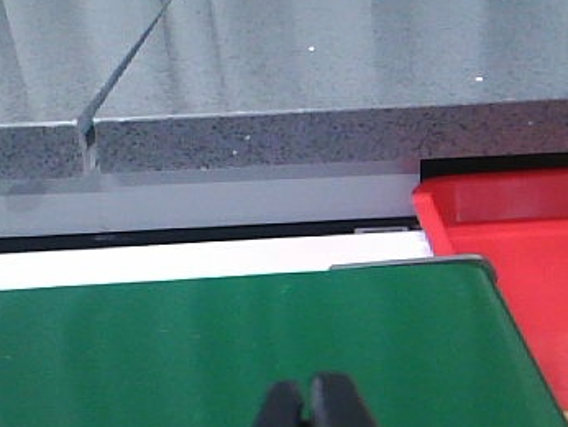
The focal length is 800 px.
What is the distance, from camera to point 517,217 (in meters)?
0.538

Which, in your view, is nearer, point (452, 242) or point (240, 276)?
point (240, 276)

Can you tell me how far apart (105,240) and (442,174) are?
0.234m

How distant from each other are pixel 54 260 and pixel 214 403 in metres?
0.282

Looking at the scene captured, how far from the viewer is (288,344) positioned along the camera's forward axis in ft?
1.053

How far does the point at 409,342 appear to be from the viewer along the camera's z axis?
317 mm

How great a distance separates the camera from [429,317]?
13.03 inches

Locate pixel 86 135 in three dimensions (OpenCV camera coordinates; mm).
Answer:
(-125, -49, 514)

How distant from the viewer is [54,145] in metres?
0.513

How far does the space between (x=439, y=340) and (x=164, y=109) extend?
27.2cm

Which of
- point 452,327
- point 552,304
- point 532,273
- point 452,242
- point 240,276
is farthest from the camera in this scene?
point 452,242

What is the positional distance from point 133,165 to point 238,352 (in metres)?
0.232

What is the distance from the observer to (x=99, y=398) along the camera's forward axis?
0.981 ft

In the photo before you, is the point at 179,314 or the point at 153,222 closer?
the point at 179,314

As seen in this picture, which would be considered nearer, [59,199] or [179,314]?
[179,314]

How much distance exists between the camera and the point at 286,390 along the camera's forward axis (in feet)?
0.359

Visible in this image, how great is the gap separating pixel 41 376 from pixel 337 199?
0.895 feet

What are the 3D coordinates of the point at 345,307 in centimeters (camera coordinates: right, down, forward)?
(2.6, 4.0, 34.1)

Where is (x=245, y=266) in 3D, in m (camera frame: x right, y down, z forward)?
(-0.025, 0.035, 0.520)

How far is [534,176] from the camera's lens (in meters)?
0.525

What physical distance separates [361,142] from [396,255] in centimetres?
7.7

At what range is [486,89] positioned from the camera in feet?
1.713

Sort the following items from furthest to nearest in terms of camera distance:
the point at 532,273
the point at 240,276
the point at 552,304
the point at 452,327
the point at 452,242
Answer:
1. the point at 452,242
2. the point at 532,273
3. the point at 552,304
4. the point at 240,276
5. the point at 452,327
